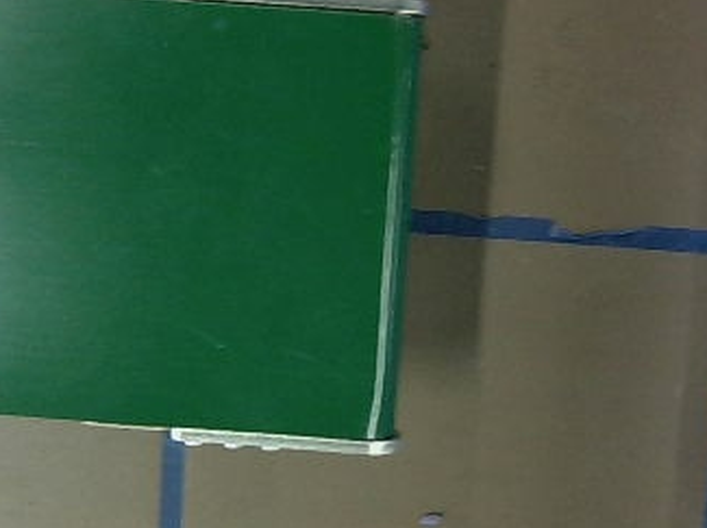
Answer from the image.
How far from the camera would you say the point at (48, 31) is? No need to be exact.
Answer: 344 millimetres
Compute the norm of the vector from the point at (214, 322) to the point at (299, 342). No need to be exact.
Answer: 31 millimetres
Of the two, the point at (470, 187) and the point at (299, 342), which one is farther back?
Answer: the point at (470, 187)
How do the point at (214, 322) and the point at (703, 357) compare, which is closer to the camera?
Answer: the point at (214, 322)
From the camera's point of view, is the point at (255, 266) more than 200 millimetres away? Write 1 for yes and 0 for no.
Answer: 1
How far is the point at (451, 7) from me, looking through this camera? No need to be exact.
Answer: 408 millimetres
